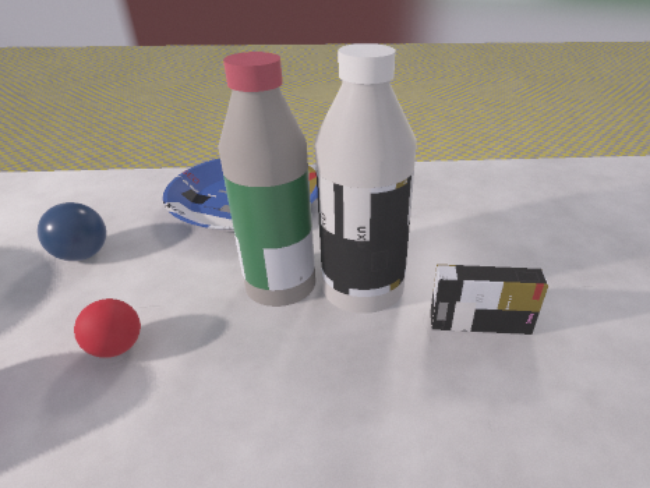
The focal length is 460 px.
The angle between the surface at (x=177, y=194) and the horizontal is 39°.
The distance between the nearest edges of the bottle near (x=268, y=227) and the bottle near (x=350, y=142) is 0.5 cm.
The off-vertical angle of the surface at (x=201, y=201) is 89°.
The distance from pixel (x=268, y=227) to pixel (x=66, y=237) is 16.4 cm.
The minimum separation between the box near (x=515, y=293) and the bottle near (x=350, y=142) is 2.4 cm.
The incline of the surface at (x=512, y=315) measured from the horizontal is 90°.
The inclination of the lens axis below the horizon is 35°.
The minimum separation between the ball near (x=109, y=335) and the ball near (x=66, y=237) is 7.8 cm.
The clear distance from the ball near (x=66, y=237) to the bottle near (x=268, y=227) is 11.6 cm.
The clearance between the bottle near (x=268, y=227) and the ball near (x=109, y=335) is 7.0 cm.
